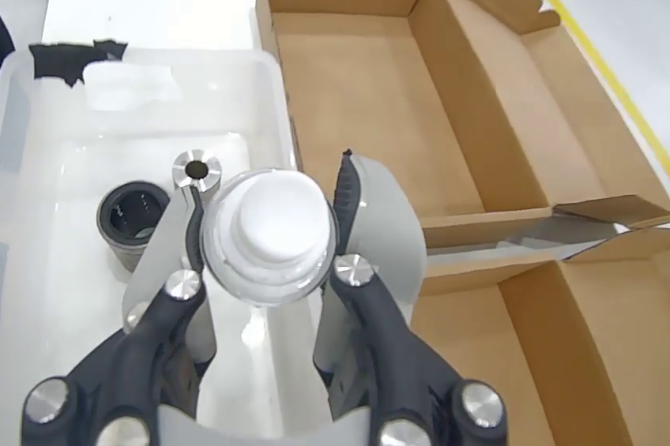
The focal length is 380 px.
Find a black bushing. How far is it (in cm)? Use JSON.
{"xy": [131, 215], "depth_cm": 28.3}
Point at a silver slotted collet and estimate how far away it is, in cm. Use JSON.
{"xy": [195, 171], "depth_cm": 29.6}
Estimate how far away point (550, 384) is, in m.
0.294
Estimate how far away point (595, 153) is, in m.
0.451
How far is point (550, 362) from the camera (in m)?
0.293
